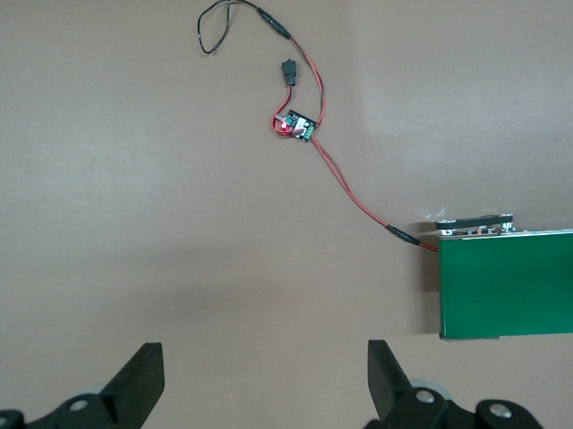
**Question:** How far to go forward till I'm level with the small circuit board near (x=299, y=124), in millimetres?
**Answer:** That'd be 403 mm.

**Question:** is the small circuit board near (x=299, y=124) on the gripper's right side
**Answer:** yes

